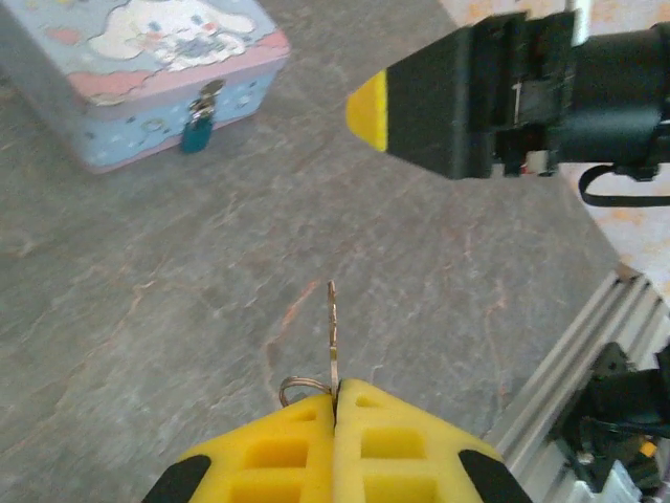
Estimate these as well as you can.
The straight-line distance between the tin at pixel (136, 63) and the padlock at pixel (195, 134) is 72 mm.
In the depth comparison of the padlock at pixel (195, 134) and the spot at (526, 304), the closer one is the padlock at pixel (195, 134).
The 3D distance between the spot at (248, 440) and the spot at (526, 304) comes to 466 mm.
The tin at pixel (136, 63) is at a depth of 248 mm.
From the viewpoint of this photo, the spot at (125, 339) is 251 mm away.
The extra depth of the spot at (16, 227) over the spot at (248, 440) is 178 mm.
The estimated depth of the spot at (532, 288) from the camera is 489 mm.
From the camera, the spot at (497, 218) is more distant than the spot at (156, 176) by 207 mm.
